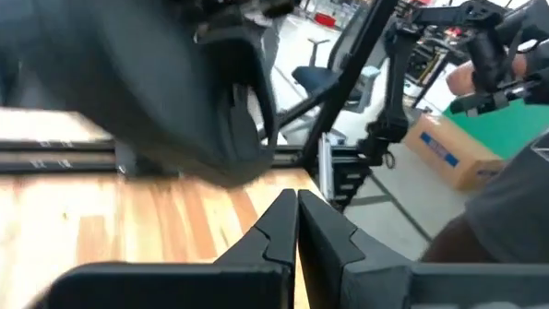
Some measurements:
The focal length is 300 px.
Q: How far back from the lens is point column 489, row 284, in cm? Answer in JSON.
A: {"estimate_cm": 3.5}
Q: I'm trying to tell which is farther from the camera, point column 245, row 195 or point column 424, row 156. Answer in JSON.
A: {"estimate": "point column 424, row 156"}
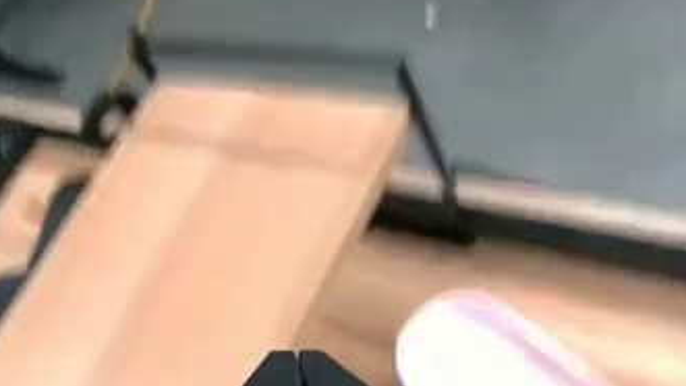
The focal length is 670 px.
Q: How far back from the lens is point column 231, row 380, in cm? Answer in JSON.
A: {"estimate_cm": 30.9}
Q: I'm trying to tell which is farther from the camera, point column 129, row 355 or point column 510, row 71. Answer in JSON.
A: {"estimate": "point column 510, row 71"}
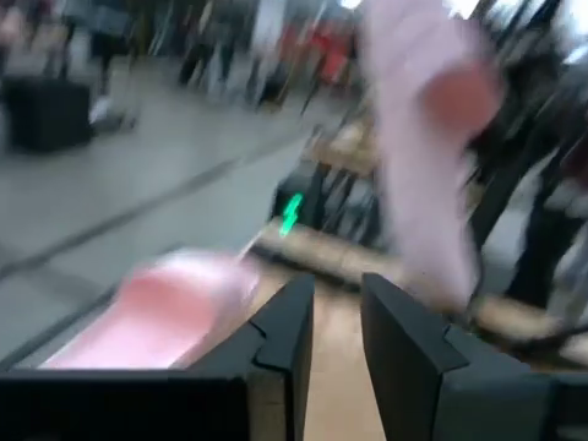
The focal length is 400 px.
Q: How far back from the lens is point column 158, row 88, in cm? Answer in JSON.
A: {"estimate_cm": 593.2}
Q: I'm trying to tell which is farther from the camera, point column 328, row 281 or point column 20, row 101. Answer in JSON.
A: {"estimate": "point column 20, row 101"}
